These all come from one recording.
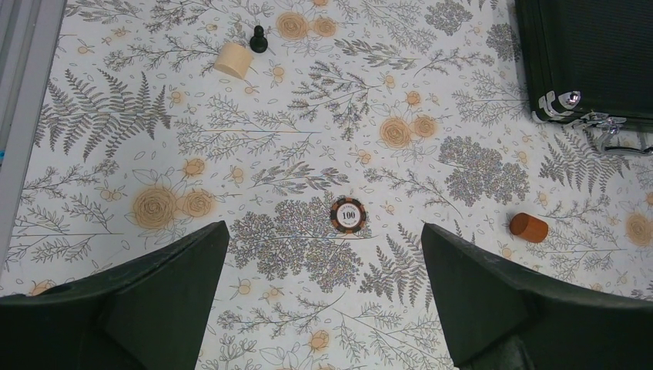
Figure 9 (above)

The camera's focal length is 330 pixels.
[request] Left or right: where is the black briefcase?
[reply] Right.
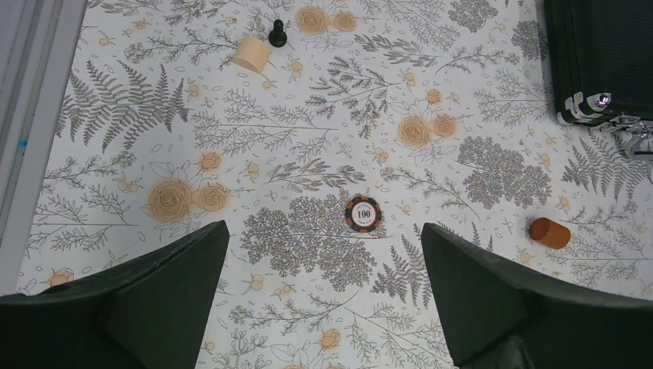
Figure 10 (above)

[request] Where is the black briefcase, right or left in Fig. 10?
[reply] Right.
